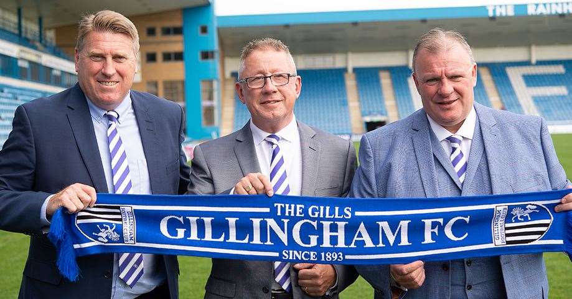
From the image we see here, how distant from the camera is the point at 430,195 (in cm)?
251

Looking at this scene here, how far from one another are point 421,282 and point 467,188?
48cm

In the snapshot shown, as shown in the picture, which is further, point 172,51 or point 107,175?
point 172,51

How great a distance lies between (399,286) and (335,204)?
49 centimetres

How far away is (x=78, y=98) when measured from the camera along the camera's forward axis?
269 centimetres

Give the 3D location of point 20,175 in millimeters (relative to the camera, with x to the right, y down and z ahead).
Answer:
(-1205, 117, 2477)

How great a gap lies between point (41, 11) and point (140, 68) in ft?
21.5

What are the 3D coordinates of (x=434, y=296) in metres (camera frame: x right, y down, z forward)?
(0.66, 0.66, 2.43)

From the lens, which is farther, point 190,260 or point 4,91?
point 4,91

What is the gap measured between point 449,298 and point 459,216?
37cm

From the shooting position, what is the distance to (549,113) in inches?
1350

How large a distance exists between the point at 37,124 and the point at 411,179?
176cm

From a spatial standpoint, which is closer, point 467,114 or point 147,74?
point 467,114

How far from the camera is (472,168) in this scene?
248 cm

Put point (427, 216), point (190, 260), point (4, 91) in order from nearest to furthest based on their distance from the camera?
point (427, 216) → point (190, 260) → point (4, 91)

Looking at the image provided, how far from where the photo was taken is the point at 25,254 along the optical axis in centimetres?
705

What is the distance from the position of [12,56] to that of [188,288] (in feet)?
66.3

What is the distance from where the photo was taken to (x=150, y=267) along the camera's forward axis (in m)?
2.72

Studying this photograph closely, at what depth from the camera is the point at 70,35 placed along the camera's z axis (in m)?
31.7

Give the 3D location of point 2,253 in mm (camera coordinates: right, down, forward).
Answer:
(-3714, 1359, 7148)

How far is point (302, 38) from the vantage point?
3472cm

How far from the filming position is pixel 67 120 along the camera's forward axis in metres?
2.61

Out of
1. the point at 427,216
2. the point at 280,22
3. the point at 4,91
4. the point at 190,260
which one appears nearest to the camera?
the point at 427,216
